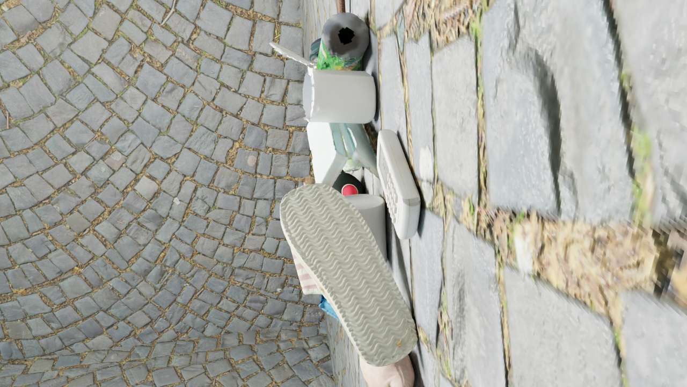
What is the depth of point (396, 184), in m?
0.56
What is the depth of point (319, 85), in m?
0.66
